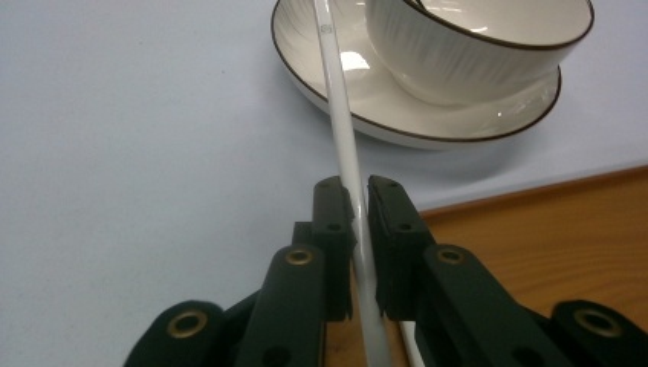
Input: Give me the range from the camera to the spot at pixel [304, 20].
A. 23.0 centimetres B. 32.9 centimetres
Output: A. 23.0 centimetres
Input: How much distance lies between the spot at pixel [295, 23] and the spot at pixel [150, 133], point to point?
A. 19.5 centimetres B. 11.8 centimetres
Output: B. 11.8 centimetres
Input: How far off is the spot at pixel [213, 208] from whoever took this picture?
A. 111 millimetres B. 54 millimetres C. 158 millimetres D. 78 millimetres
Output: C. 158 millimetres
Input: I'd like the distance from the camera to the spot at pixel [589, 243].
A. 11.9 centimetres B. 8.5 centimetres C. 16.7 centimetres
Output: C. 16.7 centimetres
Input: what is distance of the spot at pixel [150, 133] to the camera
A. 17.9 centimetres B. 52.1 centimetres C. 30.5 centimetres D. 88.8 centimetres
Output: A. 17.9 centimetres
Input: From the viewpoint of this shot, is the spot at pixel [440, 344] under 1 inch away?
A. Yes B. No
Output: B. No
